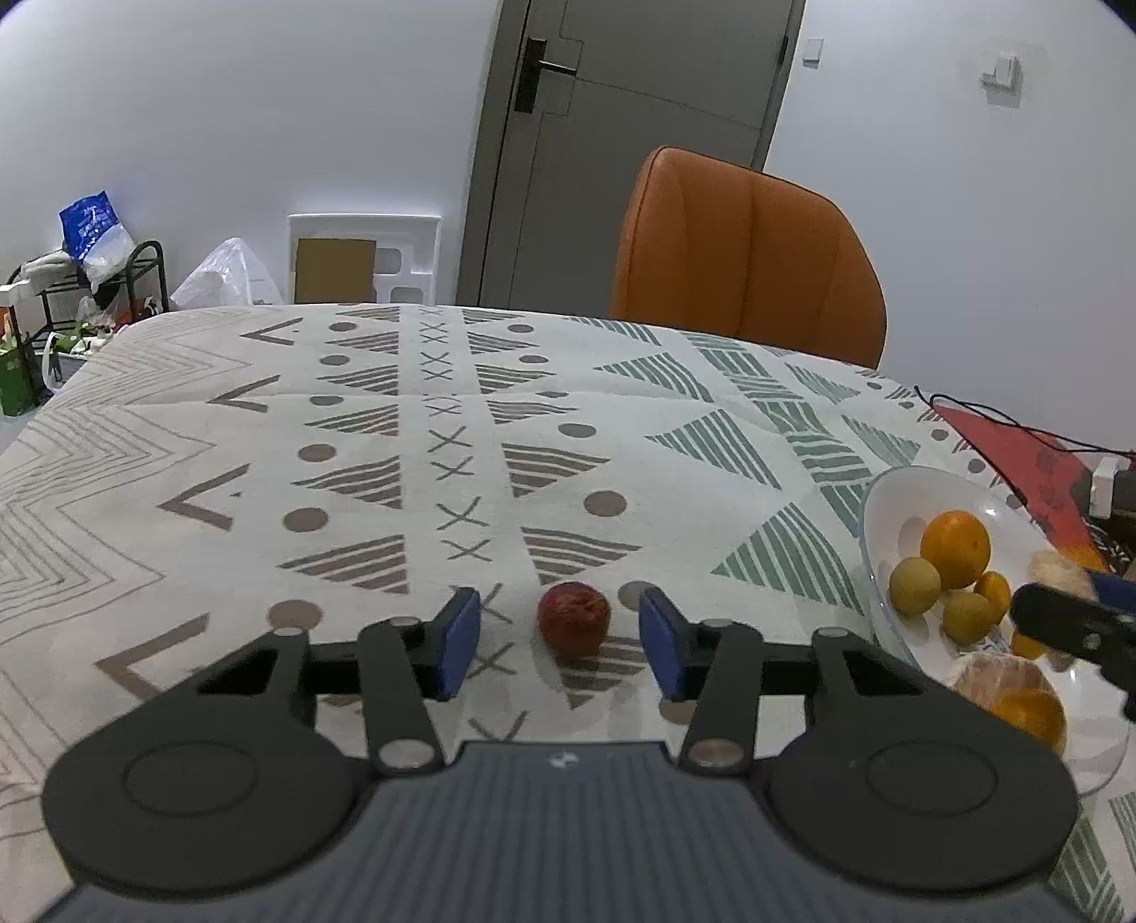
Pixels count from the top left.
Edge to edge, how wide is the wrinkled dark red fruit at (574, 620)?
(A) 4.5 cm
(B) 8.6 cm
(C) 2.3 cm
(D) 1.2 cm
(C) 2.3 cm
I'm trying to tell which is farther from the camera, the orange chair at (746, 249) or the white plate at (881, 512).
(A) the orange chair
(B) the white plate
(A) the orange chair
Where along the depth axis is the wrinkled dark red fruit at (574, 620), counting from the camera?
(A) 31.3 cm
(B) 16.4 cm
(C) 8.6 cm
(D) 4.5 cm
(B) 16.4 cm
